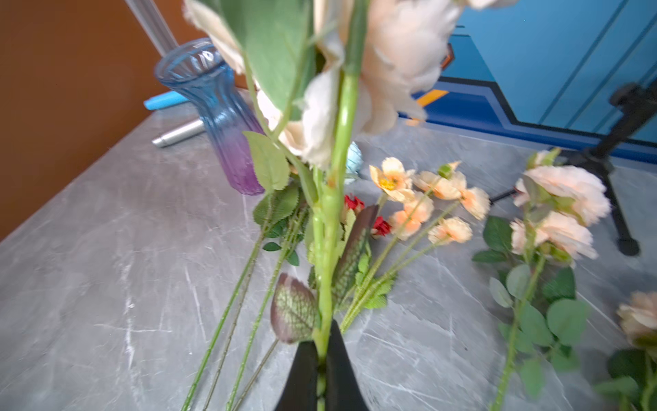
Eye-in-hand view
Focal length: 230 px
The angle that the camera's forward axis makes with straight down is 34°.
